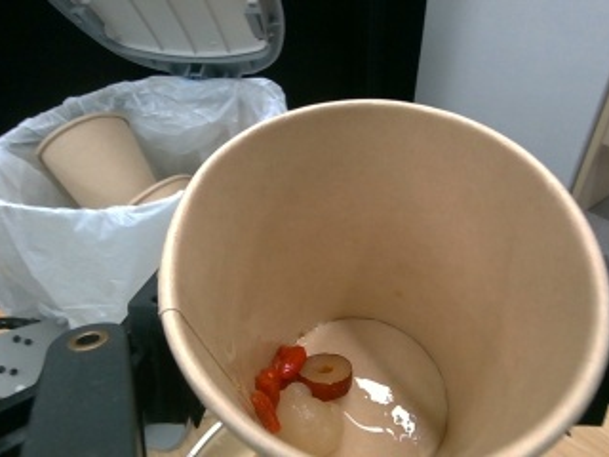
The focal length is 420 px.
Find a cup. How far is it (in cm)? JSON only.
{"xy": [413, 237], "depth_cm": 12.7}
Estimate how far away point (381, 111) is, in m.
0.095
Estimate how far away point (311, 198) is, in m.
0.117
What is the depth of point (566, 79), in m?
1.299
